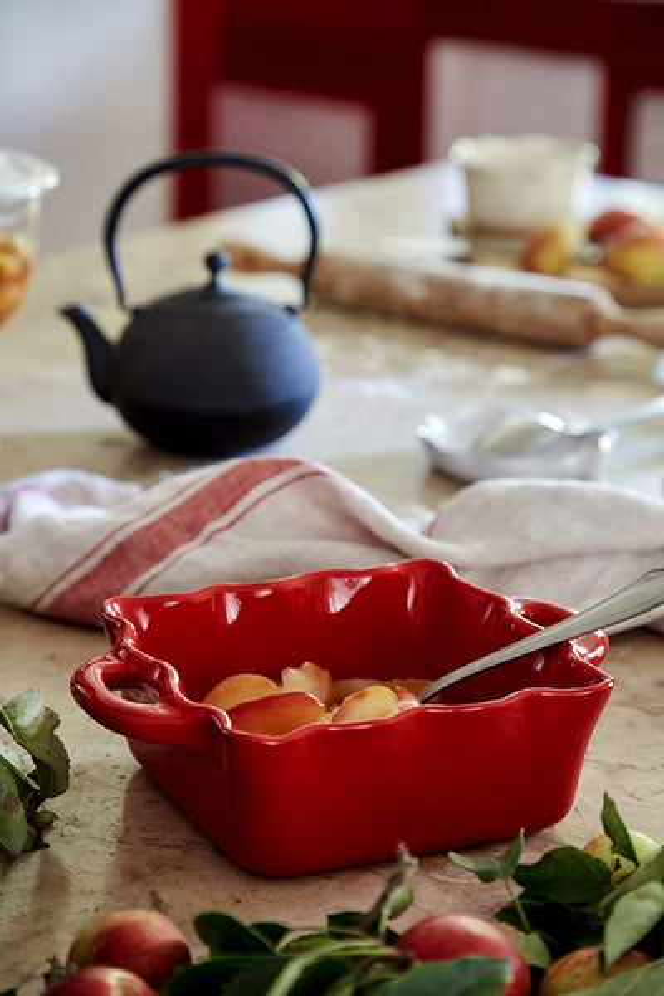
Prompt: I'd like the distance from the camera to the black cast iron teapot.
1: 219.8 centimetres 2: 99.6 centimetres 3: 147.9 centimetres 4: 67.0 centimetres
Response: 3: 147.9 centimetres

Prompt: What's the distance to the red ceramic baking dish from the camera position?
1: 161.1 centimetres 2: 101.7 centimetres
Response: 2: 101.7 centimetres

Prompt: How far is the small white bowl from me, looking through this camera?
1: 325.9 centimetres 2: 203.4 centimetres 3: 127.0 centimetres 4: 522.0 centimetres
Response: 2: 203.4 centimetres

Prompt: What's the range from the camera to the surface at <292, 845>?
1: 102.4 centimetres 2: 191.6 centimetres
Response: 1: 102.4 centimetres

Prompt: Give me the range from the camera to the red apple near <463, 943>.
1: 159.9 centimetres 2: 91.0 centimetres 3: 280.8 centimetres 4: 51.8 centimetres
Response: 2: 91.0 centimetres

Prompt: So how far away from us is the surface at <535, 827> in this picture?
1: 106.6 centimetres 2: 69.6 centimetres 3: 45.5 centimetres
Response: 1: 106.6 centimetres

